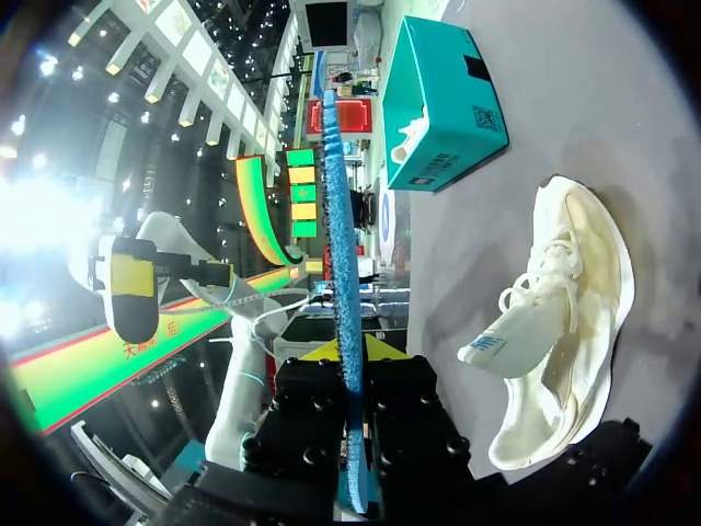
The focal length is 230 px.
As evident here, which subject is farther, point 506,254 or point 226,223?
point 226,223

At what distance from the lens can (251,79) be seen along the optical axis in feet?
21.567

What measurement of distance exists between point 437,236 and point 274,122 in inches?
383.77

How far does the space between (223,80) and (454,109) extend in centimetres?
866.6

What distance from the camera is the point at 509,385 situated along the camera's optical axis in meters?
0.166

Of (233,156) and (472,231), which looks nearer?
(472,231)

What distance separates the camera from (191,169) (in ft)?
16.816

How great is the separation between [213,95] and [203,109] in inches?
20.76

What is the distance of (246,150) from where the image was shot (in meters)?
7.492

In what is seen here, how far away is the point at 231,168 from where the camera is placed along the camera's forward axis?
701.6 cm

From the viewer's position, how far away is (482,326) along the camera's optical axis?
370mm

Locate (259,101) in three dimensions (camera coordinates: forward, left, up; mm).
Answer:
(7245, 3823, 5982)

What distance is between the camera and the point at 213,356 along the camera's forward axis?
5763 millimetres

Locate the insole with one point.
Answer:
(342, 264)

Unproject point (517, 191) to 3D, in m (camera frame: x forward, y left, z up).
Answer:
(0.274, -0.239, 0.089)

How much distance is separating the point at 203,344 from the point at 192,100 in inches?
279.71

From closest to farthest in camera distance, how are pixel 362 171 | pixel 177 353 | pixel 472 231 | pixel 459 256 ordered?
pixel 472 231 → pixel 459 256 → pixel 177 353 → pixel 362 171

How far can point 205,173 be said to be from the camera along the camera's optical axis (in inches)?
226.77
